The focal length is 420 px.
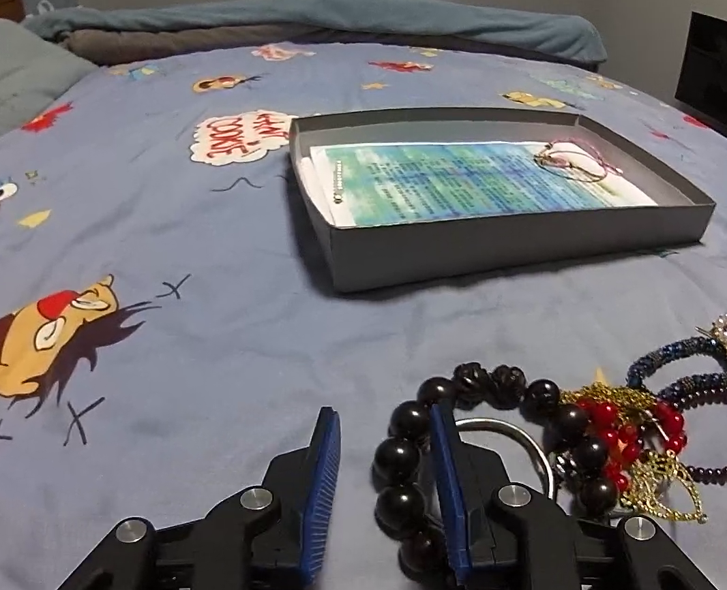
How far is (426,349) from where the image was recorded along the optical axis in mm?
165

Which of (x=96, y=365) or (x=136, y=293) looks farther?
(x=136, y=293)

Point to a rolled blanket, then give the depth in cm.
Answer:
[319,22], 97.1 cm

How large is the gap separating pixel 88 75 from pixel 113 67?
74 millimetres

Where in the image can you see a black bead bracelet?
(407, 464)

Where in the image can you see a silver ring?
[513,443]

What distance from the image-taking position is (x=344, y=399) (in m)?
0.14

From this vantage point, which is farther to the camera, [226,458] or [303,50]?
[303,50]

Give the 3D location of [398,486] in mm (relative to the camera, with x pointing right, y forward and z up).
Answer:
(10, 111, -55)

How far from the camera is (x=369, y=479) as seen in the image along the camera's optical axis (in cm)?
12.0

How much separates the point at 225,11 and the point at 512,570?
4.147 ft

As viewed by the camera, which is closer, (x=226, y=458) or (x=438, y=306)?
(x=226, y=458)

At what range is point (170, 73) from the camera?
67.4 cm

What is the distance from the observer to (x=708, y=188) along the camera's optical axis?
0.35 m

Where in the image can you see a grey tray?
(509, 246)

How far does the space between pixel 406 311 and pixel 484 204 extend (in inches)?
4.97

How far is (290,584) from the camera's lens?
6.2 centimetres

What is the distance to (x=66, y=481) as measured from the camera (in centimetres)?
10.4

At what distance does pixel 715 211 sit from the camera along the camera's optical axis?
0.979ft

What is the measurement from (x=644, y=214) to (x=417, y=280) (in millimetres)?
154

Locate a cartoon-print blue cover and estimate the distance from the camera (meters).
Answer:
(113, 246), 0.226 meters

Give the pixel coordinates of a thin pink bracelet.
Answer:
(574, 159)

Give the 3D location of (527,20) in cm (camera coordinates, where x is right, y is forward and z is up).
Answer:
(49.6, 103.7, 87.2)
